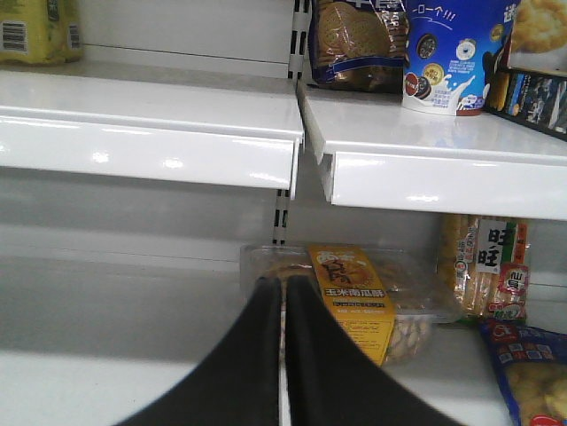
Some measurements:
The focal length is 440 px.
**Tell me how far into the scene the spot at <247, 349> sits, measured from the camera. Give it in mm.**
~80 millimetres

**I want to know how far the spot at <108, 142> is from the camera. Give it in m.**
~0.254 metres

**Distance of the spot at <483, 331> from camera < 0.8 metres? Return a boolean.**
true

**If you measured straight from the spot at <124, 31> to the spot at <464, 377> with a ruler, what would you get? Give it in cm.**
~58.2 centimetres

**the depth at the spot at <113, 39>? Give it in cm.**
~55.6 centimetres

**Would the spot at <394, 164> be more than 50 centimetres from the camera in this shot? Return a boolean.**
false

